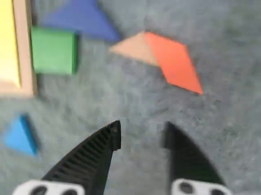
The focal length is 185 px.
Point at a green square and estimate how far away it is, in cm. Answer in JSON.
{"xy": [53, 50], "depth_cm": 15.7}
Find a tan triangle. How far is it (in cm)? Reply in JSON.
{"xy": [134, 48], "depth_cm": 16.0}
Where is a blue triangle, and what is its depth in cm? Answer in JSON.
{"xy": [20, 135], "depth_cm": 17.9}
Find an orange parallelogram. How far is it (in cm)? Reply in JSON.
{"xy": [175, 61], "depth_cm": 16.4}
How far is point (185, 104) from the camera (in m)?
0.184
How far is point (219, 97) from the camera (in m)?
0.183
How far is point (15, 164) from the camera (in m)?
0.194
